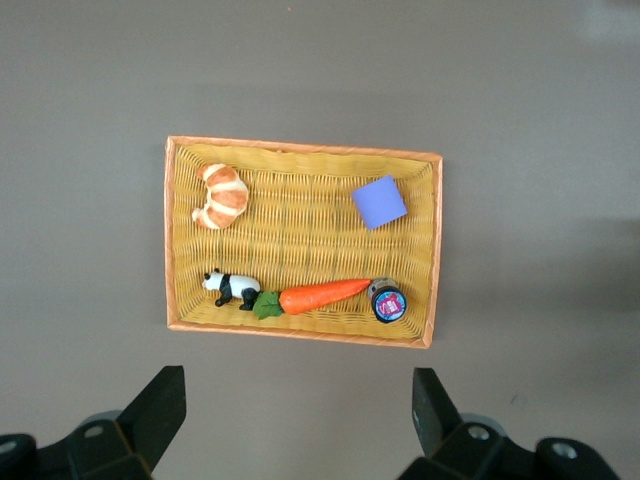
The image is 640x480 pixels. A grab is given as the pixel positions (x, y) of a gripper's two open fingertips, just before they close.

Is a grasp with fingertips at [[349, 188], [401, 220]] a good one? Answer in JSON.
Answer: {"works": true}

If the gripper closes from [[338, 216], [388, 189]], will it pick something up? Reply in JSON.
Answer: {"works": false, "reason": "finger_hits_object"}

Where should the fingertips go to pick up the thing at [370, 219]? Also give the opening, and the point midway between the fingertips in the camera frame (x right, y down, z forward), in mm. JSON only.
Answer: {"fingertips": [[351, 214], [402, 191]], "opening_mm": 84, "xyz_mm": [80, -62, 576]}

